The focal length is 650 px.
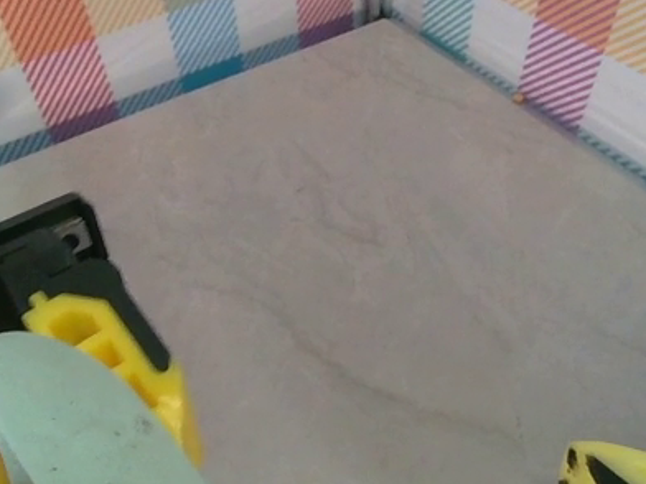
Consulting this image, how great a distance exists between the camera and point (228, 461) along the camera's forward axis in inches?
17.57

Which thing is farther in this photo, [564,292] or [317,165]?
[317,165]

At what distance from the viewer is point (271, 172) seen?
2.143 ft

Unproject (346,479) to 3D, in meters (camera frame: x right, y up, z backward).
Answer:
(0.016, -0.159, -0.437)

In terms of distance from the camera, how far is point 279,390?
48.3cm

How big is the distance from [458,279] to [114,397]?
1.485ft

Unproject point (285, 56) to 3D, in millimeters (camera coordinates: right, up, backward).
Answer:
(-51, 252, -876)

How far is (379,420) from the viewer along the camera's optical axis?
0.465 meters

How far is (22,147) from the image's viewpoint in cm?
74.0

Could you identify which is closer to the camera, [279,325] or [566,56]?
[279,325]

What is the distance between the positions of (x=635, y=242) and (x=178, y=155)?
441 mm

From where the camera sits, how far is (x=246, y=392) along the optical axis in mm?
483

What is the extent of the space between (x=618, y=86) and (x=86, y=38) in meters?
0.555

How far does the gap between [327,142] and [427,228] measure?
6.15 inches

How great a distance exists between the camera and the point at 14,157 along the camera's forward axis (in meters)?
0.742

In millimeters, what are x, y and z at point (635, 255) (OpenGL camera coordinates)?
(260, -12, -561)

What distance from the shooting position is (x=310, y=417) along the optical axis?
0.468 m

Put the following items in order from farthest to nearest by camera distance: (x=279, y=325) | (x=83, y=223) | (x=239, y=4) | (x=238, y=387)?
(x=239, y=4) → (x=279, y=325) → (x=238, y=387) → (x=83, y=223)

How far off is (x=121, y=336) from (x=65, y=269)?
27 millimetres

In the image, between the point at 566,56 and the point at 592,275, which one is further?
the point at 566,56

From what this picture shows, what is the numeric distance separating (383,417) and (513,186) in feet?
0.897

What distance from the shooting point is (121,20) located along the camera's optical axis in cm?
71.5

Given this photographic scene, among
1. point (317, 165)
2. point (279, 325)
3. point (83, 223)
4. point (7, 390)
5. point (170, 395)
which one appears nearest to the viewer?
point (7, 390)
